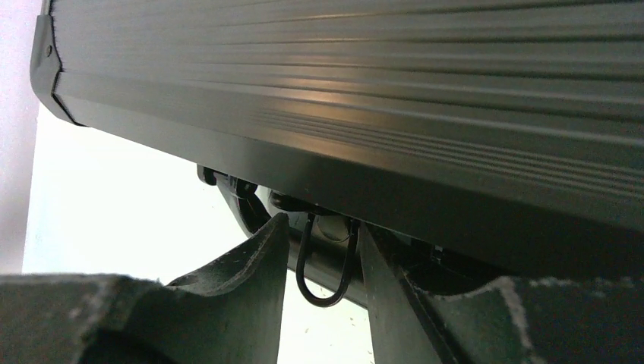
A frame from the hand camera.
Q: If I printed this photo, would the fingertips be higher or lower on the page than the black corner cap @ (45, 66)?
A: lower
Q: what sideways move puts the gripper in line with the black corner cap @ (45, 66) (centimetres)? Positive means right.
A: -13.6
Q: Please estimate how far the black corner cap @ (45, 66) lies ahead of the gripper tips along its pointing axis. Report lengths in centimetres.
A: 6.3
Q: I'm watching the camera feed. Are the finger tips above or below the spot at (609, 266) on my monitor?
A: above
